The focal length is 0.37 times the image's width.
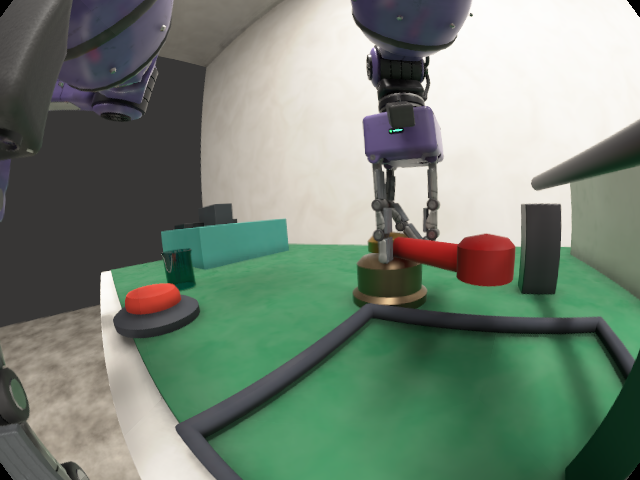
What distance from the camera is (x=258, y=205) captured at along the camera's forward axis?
9.201ft

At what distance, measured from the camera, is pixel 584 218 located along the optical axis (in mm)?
283

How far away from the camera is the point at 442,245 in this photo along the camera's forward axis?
210mm

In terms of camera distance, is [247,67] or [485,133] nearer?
[485,133]

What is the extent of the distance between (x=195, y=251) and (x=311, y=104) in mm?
2075

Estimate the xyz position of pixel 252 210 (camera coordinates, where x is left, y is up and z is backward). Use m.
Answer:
(0.859, 0.375, -2.891)

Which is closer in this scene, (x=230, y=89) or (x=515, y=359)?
(x=515, y=359)

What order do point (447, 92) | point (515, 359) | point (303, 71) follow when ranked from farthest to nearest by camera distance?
point (303, 71) > point (447, 92) > point (515, 359)

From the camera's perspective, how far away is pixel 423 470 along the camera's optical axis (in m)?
0.069

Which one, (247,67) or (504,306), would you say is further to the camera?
(247,67)

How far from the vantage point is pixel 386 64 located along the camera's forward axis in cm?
22.9

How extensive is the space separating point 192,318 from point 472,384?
0.326 meters

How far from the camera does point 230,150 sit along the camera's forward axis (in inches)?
121.02

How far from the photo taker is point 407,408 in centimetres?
11.9

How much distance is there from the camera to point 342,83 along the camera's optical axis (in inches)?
74.25

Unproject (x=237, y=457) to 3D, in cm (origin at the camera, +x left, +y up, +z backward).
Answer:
(4.6, -12.2, -8.6)

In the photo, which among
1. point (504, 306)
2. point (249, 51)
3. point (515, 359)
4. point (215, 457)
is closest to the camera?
point (215, 457)

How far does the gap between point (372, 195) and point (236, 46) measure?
3548mm

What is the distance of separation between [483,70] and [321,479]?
2.152 meters

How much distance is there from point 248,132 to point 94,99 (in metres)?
2.947

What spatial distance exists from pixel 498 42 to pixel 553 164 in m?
1.046

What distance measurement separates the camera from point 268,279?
490 mm

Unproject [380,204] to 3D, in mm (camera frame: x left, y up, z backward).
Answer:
(-71, 42, -267)
